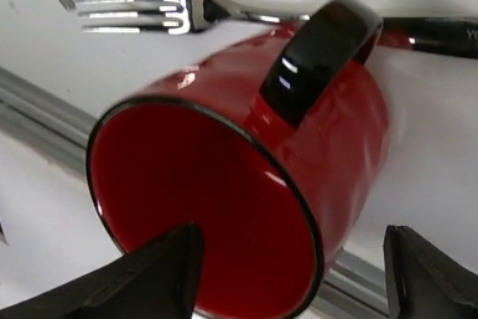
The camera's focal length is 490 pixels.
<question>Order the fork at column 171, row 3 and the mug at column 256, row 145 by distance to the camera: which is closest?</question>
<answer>The mug.</answer>
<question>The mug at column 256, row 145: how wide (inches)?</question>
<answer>Roughly 3.1 in.</answer>
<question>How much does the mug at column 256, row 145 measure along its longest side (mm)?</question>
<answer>Roughly 112 mm.</answer>
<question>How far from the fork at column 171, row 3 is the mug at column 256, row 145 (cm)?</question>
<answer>Roughly 12.2 cm.</answer>
